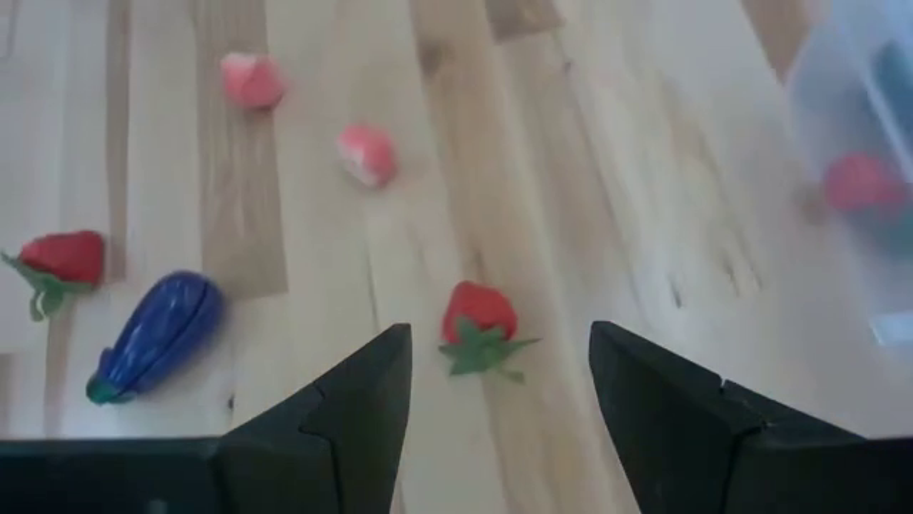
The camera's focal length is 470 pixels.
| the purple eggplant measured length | 75 mm |
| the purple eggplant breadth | 30 mm |
